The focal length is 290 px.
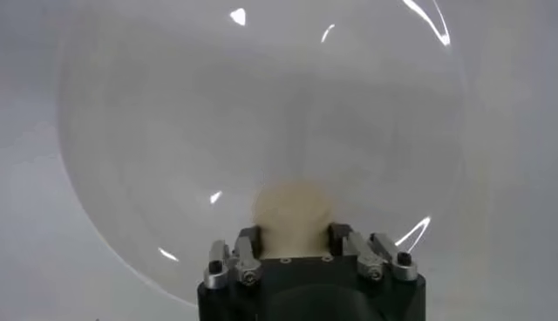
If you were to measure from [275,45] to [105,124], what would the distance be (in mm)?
150

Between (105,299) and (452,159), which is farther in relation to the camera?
(452,159)

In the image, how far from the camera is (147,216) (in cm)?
23.1

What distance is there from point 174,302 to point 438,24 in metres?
0.332

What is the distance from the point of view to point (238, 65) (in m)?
0.237

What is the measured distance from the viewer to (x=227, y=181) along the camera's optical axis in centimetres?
23.9

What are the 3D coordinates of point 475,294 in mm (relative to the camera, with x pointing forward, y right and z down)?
(273, 187, 123)

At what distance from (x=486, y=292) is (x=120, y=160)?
352 millimetres

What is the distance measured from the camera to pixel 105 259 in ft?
0.754

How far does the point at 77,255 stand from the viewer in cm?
22.7

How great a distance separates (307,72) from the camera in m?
0.245

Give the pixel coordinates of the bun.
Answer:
[292, 209]

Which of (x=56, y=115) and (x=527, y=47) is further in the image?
(x=527, y=47)

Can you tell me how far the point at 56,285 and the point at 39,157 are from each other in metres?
0.102

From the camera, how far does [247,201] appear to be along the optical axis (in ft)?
0.789

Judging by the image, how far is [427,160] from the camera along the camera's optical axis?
26.1cm

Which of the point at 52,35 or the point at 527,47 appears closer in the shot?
the point at 52,35

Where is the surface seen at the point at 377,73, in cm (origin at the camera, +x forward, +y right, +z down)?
(25.2, 8.4, -8.1)
